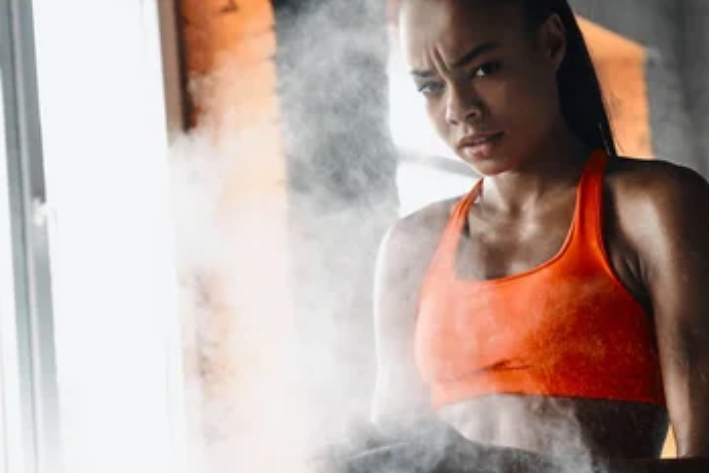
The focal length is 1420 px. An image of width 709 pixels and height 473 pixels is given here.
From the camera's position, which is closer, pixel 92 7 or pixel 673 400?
pixel 673 400

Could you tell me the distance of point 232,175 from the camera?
4088mm

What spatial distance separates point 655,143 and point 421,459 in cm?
511

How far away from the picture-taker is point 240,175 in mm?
4059

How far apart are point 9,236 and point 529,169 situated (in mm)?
2117

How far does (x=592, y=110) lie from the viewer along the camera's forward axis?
69.3 inches

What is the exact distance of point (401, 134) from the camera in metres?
5.02

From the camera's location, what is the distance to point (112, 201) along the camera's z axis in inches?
152

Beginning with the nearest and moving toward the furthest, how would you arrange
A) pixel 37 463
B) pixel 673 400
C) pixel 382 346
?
pixel 673 400, pixel 382 346, pixel 37 463

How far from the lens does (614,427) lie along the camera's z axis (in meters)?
1.49

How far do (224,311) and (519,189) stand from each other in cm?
239

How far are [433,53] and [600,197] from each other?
0.26 metres

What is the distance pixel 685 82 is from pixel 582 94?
5068 mm

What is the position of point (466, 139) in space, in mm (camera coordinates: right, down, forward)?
(130, -113, 1646)

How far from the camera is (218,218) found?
13.4 feet

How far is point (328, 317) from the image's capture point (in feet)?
13.2

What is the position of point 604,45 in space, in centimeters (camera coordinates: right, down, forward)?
(109, -83, 619)

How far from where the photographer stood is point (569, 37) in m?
1.73

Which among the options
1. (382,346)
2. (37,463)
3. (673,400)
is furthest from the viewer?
(37,463)

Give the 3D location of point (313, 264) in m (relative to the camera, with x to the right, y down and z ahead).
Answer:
(-0.11, 0.08, 3.99)

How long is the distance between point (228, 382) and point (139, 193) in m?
0.58

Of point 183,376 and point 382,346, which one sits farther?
point 183,376

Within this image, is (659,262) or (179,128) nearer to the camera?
(659,262)
